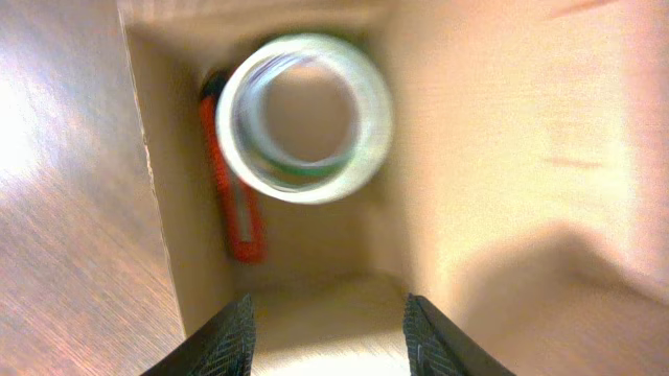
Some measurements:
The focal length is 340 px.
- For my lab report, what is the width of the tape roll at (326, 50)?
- 10.1 cm
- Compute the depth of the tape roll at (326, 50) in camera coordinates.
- 19.3 cm
